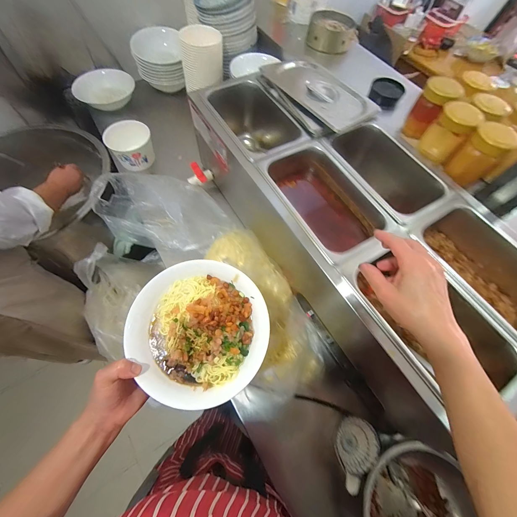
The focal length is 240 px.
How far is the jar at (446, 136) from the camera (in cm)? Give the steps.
Endpoints: (472, 105), (422, 156)
Physical span ~ 14.8 cm
Apparent span = sqrt((472 - 422)**2 + (156 - 105)**2) = 71 px
Depth = focal length * physical span / apparent span = 240 * 14.8 / 71 = 50.0 cm
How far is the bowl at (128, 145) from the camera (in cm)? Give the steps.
Endpoints: (102, 141), (152, 141)
Physical span ~ 15.1 cm
Apparent span = 152 - 102 = 50 px
Depth = focal length * physical span / apparent span = 240 * 15.1 / 50 = 72.5 cm
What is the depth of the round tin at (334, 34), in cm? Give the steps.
Endpoints: (306, 32), (356, 32)
Physical span ~ 15.8 cm
Apparent span = 356 - 306 = 50 px
Depth = focal length * physical span / apparent span = 240 * 15.8 / 50 = 75.8 cm
